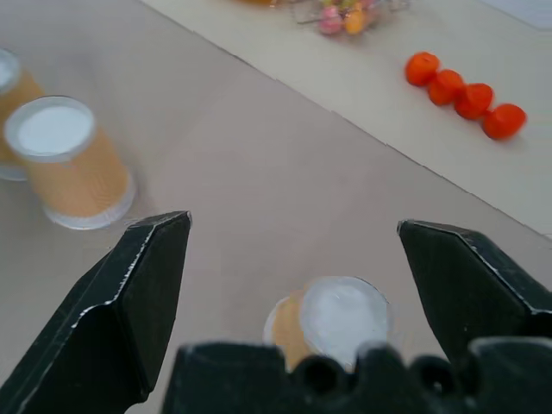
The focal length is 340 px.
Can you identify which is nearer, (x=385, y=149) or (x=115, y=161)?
(x=115, y=161)

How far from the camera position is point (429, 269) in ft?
0.28

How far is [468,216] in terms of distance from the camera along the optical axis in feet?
1.14

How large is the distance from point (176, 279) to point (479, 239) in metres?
0.07

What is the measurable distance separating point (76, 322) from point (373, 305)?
165 millimetres

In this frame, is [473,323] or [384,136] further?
[384,136]

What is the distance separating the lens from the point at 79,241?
272mm

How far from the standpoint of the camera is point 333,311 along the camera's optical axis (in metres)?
0.19

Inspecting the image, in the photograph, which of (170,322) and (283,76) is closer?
(170,322)

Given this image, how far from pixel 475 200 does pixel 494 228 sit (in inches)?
1.34

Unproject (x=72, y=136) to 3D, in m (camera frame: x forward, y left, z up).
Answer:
(0.222, 0.131, 0.045)

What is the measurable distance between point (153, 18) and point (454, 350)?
0.49 metres

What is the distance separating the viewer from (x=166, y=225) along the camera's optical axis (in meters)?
0.08

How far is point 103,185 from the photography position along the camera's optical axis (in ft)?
0.87

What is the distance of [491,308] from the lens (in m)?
0.06

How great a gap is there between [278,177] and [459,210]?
190 mm

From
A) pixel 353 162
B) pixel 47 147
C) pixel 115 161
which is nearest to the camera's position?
pixel 47 147

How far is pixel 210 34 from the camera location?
0.43 m

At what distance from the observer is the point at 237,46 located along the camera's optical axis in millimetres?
428

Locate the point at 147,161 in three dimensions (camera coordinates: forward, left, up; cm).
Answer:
(31.9, 11.7, 4.2)

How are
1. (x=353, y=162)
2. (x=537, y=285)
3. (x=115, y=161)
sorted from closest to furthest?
(x=537, y=285) → (x=115, y=161) → (x=353, y=162)

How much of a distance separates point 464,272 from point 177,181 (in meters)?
0.28

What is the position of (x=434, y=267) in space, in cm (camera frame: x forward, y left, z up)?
(8.4, -4.0, -1.5)
